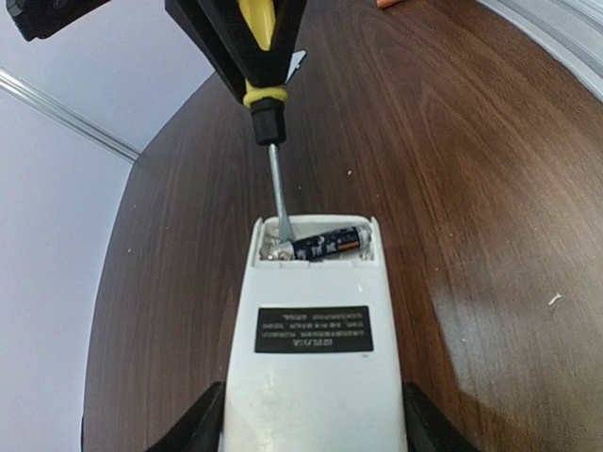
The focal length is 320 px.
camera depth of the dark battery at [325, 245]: 130 millimetres.
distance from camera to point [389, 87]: 210 millimetres.
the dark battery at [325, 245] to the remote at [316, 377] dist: 58 millimetres.
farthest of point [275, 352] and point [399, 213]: Point [399, 213].
